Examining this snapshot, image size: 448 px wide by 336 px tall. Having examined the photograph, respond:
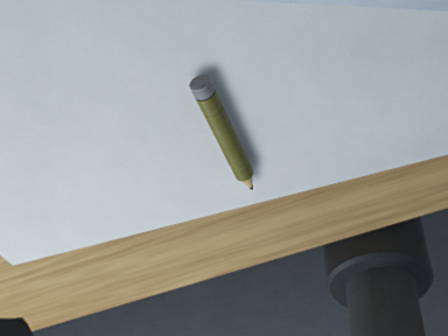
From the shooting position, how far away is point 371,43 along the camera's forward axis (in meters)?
0.318

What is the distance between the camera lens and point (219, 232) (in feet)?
1.509

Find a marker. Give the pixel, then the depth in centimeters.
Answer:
(222, 129), 35.8 centimeters

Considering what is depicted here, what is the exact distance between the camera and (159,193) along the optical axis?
16.78 inches

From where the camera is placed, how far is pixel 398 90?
0.341 meters

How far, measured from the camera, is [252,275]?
0.835 m

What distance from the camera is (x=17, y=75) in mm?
355

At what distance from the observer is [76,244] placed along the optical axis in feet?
1.573

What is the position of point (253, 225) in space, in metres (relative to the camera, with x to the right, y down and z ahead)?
(0.024, 0.046, 0.451)

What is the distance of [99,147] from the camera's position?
1.298 ft
